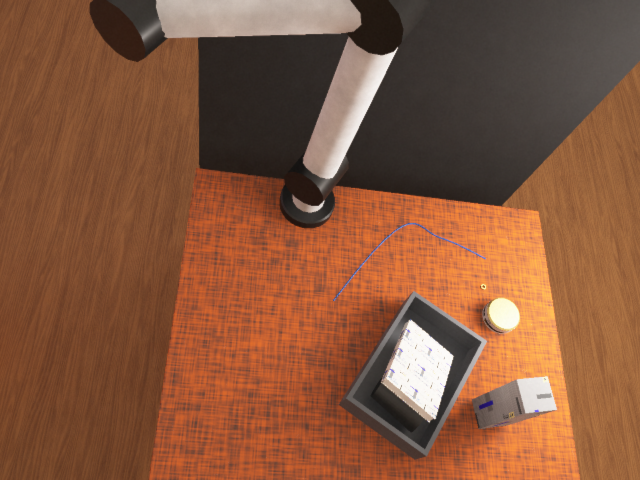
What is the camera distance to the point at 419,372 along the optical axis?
1.223 meters

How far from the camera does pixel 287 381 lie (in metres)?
1.262

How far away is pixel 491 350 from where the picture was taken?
138.3cm

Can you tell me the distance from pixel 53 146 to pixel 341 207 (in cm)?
137.2

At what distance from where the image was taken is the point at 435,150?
5.195 ft

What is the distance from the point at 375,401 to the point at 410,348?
145mm

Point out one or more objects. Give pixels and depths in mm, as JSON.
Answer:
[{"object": "can", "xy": [501, 315], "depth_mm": 1389}]

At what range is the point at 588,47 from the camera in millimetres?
1230

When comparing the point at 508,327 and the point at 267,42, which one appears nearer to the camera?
the point at 267,42

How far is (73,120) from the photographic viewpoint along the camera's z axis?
7.602 feet

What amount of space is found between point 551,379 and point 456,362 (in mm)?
241

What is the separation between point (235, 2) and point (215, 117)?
0.656m

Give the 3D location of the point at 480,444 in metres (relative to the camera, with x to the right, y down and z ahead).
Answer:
(0.358, 0.456, 1.279)

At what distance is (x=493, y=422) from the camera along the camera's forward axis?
122.6cm

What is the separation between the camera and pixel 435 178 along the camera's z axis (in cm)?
171.0

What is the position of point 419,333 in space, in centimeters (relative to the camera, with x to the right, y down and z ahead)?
(22.5, 21.1, 129.7)

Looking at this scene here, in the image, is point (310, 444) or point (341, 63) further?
point (310, 444)

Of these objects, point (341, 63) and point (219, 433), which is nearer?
point (341, 63)
